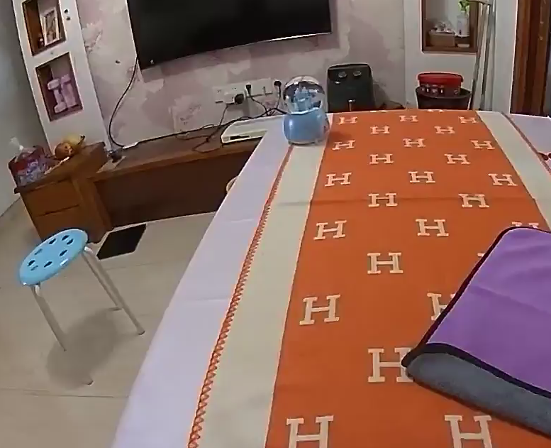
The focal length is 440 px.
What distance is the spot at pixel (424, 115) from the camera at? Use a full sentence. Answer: The depth of the spot at pixel (424, 115) is 106.3 centimeters.
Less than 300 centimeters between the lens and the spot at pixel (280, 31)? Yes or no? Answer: Yes
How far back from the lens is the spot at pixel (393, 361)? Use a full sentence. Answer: Measured from the camera, the spot at pixel (393, 361) is 41.7 centimeters away.
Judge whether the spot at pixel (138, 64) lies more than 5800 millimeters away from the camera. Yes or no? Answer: No
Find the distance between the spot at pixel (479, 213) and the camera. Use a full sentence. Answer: From the lens, the spot at pixel (479, 213) is about 63.1 centimeters away.
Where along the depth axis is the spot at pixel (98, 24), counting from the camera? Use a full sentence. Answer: The spot at pixel (98, 24) appears at a camera distance of 231.7 centimeters.
